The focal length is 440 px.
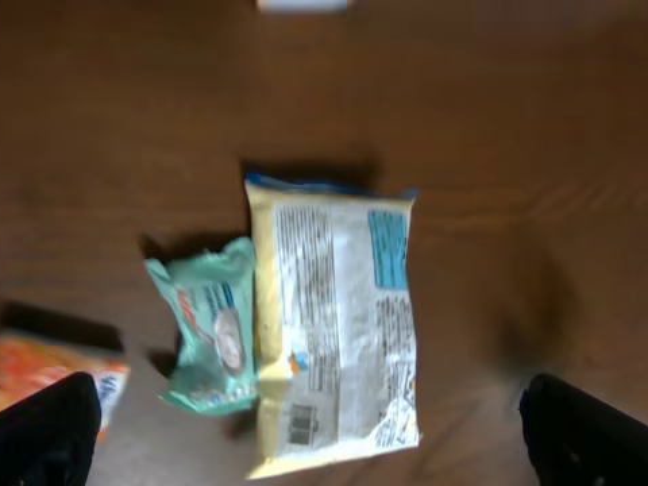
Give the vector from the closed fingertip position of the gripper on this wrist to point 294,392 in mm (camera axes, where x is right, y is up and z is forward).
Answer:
(-16, -71, 213)

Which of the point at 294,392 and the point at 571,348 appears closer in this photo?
the point at 294,392

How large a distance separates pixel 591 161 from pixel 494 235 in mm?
213

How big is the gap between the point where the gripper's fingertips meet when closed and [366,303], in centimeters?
20.6

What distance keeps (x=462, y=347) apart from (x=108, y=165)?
1.207ft

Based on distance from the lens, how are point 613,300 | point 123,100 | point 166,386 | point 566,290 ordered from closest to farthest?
point 123,100 < point 166,386 < point 566,290 < point 613,300

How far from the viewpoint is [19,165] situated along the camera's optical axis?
0.815 feet

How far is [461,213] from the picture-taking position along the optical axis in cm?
44.6

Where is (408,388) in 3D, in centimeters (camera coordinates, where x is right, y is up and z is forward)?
(5.6, -9.7, 29.6)

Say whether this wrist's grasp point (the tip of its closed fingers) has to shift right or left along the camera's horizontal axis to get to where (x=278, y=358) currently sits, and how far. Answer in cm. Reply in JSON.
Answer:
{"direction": "left", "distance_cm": 2.8}

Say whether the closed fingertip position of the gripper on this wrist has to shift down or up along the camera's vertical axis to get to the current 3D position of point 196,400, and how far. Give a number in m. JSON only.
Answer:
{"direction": "down", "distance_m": 0.066}

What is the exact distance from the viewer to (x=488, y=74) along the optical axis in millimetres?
462

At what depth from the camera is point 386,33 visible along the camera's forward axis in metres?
0.390

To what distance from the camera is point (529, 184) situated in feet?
1.658

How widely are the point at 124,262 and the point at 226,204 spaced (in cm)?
8.0

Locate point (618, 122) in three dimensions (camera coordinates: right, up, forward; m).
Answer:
(0.401, 0.165, 0.608)

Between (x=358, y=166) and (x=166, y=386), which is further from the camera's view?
(x=358, y=166)

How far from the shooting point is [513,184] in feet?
1.605

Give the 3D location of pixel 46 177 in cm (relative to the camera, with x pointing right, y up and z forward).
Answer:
(-16.7, 4.0, 25.6)

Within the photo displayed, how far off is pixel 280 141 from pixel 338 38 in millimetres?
105

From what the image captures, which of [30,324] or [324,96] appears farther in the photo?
[324,96]

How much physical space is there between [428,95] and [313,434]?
314 mm

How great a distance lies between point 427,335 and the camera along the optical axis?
16.87 inches

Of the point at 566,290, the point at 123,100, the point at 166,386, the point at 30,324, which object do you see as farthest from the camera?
the point at 566,290

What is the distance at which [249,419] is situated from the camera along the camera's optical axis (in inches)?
13.12

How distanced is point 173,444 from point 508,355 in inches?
14.43

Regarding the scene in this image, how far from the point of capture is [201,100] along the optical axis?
304 mm
